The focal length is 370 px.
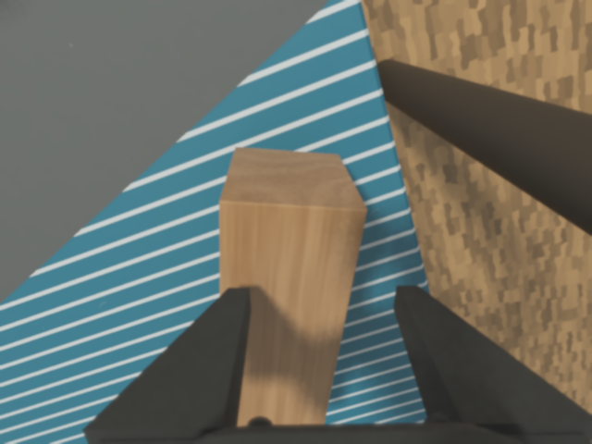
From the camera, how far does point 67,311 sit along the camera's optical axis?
0.719 ft

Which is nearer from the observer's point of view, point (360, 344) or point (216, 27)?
point (216, 27)

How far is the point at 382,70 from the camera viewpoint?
0.844 metres

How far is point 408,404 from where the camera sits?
0.277 metres

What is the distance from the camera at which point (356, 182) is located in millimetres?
192

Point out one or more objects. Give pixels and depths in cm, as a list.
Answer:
- block [289,275]: 13.9 cm

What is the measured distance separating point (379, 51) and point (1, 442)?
95.1 centimetres

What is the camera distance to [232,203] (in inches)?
4.88

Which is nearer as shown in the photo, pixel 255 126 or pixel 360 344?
pixel 255 126

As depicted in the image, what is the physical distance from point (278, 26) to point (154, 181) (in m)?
0.093

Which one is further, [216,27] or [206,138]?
[206,138]

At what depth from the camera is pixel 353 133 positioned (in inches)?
7.09

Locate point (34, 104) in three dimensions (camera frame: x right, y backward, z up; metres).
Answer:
(-0.116, -0.165, 0.052)

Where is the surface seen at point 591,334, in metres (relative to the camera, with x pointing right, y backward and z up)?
(1.112, -1.402, -0.423)

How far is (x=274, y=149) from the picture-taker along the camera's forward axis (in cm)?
18.1

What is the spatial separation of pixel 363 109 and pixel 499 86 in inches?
38.23

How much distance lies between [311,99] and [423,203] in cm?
100.2

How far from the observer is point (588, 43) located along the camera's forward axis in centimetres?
92.3
